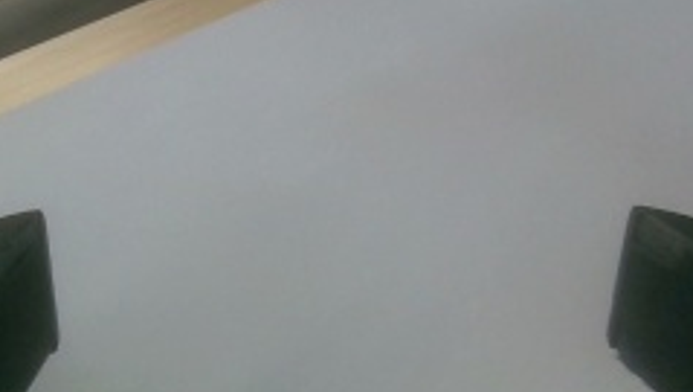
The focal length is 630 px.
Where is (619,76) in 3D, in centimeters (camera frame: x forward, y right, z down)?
(41.2, 16.7, -7.4)

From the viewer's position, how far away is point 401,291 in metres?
0.286

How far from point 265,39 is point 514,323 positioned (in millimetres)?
262

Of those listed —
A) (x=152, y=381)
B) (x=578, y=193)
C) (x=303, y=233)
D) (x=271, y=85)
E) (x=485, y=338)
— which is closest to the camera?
(x=152, y=381)

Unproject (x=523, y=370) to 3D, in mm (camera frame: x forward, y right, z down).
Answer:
(261, 70, 70)

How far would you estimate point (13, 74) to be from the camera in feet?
1.434

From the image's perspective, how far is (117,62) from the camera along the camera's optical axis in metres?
0.451

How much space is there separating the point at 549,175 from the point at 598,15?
18.3 centimetres

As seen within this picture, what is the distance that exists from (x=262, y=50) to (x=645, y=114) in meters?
0.238

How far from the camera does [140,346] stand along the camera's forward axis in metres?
0.259

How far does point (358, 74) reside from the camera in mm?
408

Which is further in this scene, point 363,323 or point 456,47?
point 456,47

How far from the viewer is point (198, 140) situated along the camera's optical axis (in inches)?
14.05

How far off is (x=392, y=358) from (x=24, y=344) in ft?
0.648

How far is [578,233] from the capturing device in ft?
1.035

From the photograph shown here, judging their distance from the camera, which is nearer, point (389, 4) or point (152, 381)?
point (152, 381)

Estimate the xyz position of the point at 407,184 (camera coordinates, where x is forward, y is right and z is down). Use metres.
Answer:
(0.336, 0.031, -0.006)

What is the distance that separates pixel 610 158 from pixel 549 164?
3.3cm

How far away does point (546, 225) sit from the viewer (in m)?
0.319

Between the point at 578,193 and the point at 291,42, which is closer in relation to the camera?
the point at 578,193

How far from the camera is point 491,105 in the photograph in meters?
0.388

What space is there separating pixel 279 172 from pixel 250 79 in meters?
0.092

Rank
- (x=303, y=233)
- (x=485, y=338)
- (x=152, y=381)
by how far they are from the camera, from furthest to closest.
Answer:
1. (x=303, y=233)
2. (x=485, y=338)
3. (x=152, y=381)
